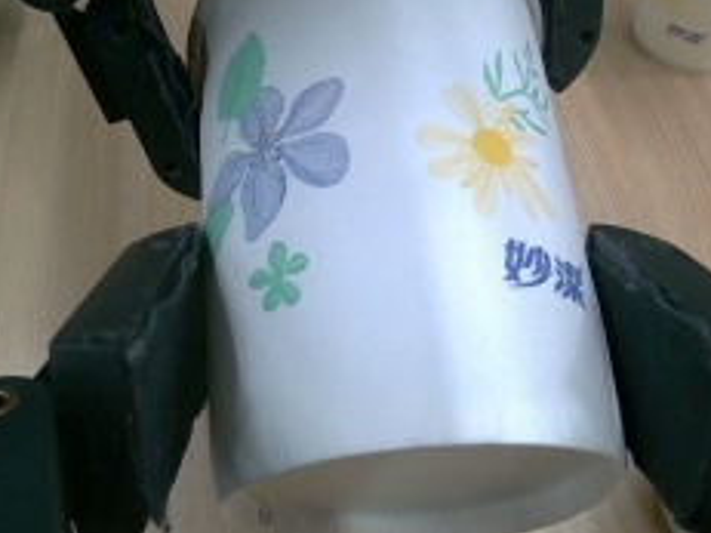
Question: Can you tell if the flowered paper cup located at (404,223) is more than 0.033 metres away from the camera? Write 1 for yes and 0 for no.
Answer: 1

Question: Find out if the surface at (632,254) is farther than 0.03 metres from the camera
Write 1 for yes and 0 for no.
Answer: 1

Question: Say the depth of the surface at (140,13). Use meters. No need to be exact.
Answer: approx. 0.10 metres

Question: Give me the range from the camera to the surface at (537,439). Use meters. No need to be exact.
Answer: approx. 0.07 metres

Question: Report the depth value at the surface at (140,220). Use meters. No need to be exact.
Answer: approx. 0.27 metres

